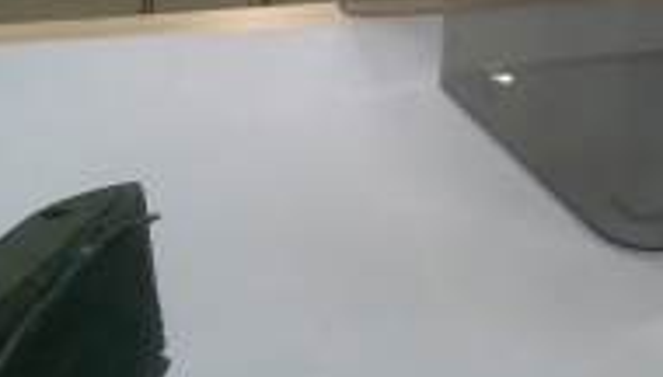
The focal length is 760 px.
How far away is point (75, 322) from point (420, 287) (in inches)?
6.71

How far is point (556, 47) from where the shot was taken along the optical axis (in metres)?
0.262

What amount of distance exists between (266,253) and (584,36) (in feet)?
0.421

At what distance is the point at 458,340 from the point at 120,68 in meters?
0.236

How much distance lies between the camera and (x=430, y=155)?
30.9cm

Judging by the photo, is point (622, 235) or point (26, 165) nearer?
point (622, 235)

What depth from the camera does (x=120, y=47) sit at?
1.319 feet

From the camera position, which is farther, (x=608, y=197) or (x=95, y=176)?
(x=95, y=176)

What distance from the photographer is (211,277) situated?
0.245 meters

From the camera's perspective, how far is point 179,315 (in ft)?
0.756

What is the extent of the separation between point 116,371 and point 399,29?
0.364 meters

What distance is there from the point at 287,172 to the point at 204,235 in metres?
0.049

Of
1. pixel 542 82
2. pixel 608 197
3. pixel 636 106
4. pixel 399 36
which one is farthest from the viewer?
pixel 399 36

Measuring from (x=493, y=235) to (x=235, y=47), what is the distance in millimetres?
199

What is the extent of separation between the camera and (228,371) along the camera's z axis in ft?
0.690

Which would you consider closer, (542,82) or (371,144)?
(542,82)

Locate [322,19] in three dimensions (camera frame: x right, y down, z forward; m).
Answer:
(-0.005, -0.114, 0.511)

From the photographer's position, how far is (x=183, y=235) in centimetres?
26.4

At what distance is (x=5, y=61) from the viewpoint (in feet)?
1.266

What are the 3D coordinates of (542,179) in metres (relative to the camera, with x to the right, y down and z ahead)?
(0.082, -0.003, 0.286)

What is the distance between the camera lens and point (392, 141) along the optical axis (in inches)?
12.54

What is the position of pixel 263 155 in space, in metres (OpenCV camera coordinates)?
(-0.026, -0.013, 0.309)

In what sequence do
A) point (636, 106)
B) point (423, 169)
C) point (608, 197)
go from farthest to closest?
point (423, 169) > point (608, 197) > point (636, 106)
